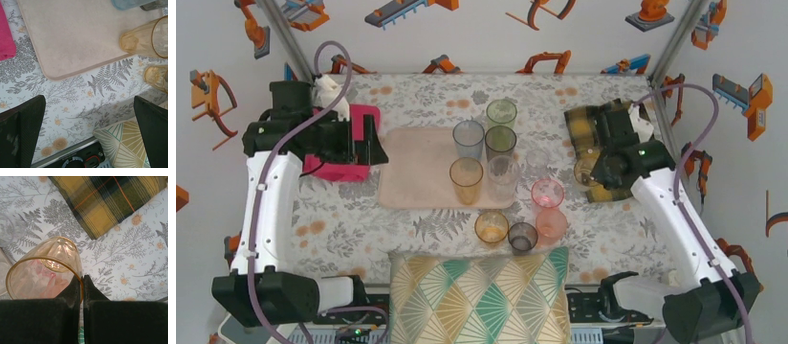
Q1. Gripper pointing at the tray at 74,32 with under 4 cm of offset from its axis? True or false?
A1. False

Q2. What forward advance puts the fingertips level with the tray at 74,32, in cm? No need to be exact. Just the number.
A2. 24

